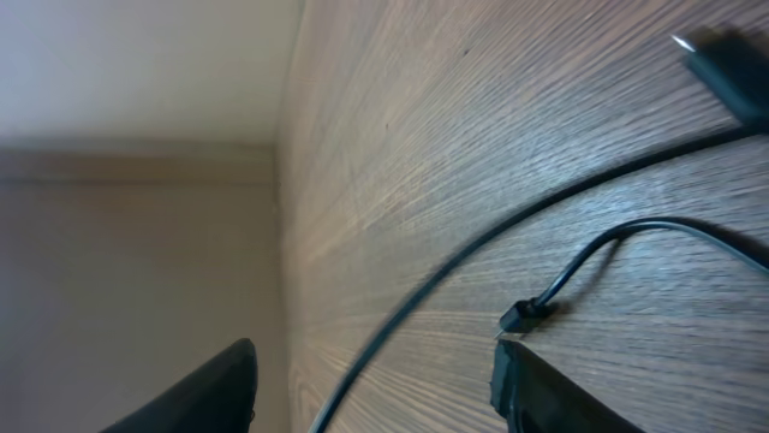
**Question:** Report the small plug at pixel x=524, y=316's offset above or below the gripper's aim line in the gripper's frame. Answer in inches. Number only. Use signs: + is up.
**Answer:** -1.3

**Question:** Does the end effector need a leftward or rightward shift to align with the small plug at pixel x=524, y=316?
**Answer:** right

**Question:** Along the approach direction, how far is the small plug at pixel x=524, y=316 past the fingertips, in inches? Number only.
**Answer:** 2.3

